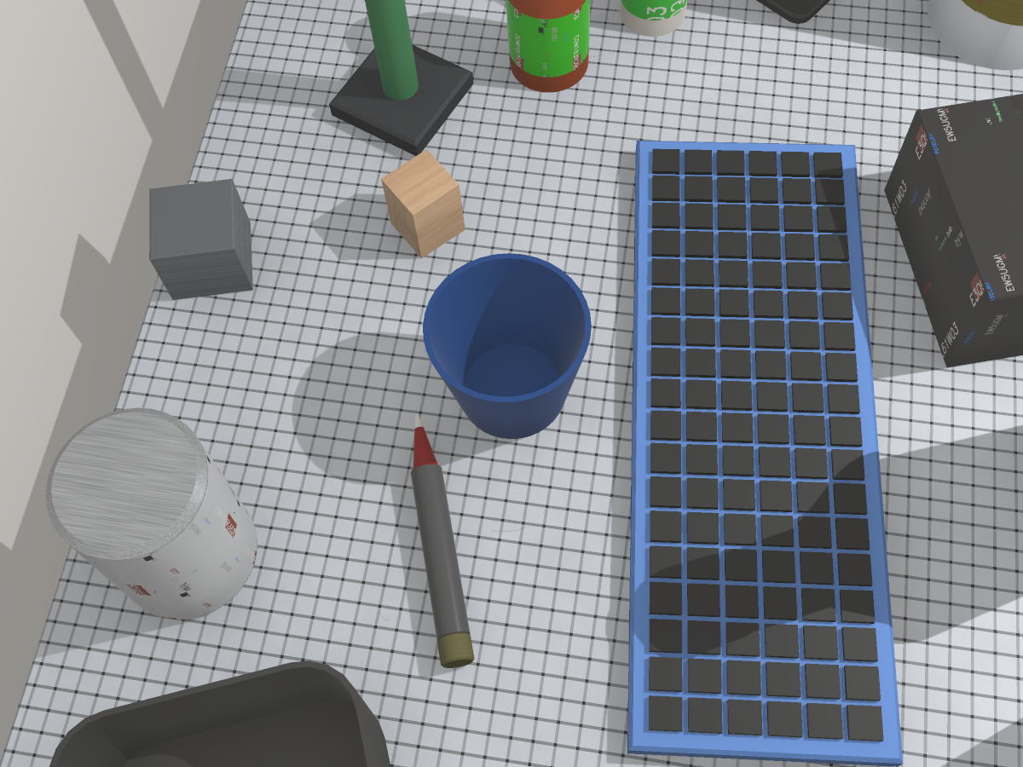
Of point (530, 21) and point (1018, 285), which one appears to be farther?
point (530, 21)

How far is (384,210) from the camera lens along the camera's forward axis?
75.4 cm

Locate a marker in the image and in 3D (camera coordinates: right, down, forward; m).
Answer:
(440, 555), at (-0.037, 0.088, 0.641)

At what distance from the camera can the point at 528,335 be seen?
0.70 metres

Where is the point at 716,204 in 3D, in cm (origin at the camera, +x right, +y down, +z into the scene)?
(12.0, -10.5, 73.0)

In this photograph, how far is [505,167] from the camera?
764mm

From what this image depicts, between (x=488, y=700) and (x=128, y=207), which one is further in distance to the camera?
(x=128, y=207)

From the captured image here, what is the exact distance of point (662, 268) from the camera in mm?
709

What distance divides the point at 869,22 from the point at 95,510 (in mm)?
561

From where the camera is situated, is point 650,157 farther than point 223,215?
Yes

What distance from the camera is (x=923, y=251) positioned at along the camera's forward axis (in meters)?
0.70

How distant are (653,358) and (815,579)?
146 mm

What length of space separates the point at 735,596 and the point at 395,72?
36.4cm

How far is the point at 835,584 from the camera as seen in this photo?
630 millimetres

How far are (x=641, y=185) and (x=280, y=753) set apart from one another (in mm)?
375

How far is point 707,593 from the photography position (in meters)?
0.63

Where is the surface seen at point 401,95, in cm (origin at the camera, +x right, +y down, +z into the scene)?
(-6.8, -17.7, 76.6)

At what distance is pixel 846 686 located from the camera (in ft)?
1.99
